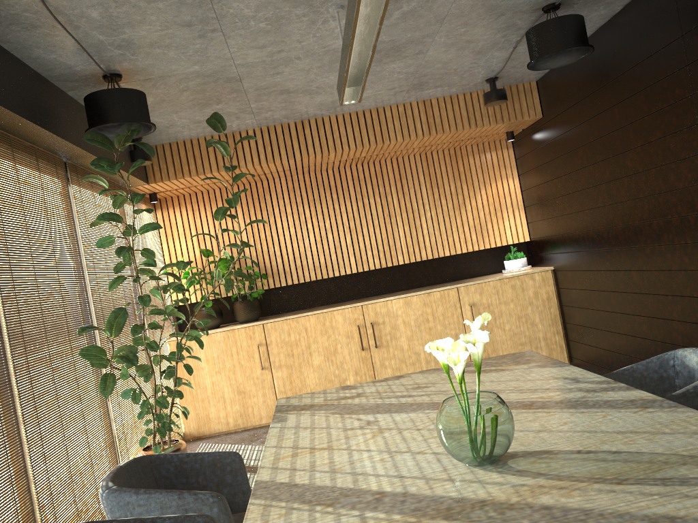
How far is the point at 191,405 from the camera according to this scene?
7343 mm

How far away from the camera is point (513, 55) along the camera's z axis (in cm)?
595

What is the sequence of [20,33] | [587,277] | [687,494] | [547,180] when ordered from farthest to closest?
[547,180] > [587,277] > [20,33] > [687,494]

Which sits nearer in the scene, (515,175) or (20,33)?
(20,33)

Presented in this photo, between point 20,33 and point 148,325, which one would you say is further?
point 148,325

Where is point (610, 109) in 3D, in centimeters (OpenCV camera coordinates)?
(243, -141, 563)

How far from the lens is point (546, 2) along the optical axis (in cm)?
471

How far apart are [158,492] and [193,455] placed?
0.59m

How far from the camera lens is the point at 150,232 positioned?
7.53m

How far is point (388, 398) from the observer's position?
3.60m

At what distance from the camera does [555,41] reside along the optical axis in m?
4.61

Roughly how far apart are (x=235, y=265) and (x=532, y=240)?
4.00 metres

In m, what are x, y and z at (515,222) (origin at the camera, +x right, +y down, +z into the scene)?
(2.28, -0.54, 8.26)

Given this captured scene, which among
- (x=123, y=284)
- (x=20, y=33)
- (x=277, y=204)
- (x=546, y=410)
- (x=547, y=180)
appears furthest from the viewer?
(x=277, y=204)

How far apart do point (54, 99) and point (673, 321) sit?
534 centimetres

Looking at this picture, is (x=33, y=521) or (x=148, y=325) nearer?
(x=33, y=521)

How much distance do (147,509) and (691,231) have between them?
4359mm

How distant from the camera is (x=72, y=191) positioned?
5179 mm

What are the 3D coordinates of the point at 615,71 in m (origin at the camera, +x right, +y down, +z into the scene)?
(2.39, -1.71, 5.43)

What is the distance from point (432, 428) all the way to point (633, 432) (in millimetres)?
888

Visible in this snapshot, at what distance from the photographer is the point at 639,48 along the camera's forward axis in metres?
5.01

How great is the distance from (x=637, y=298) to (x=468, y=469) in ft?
13.9

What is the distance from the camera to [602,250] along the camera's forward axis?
6.28 m
